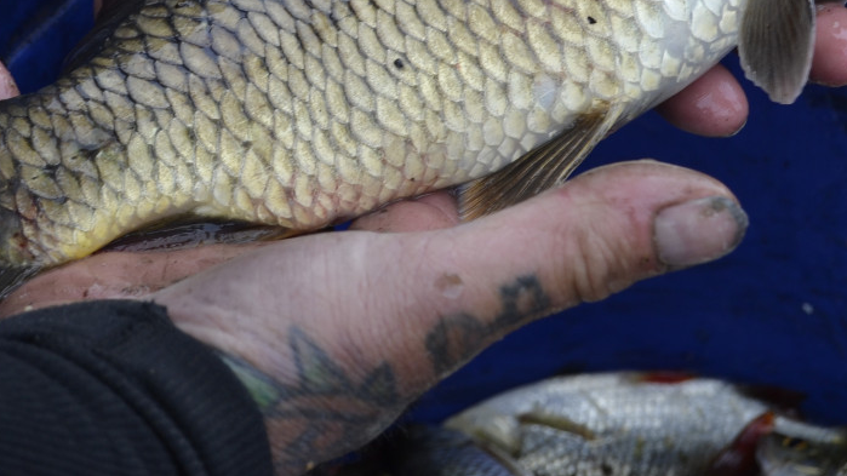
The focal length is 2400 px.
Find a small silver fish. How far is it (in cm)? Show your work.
Position in the image: (616, 430)
Opposite edges: (445, 423), (794, 408)
Apparent size = √((794 − 445)² + (423 − 408)²) = 349 px
Actual size ≈ 11.0 cm
Distance from the camera = focal length × actual size ÷ apparent size = 2400 × 11.0 ÷ 349 = 75.6 cm
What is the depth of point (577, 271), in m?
0.529
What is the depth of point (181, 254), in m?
0.591
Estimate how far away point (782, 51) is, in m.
0.602
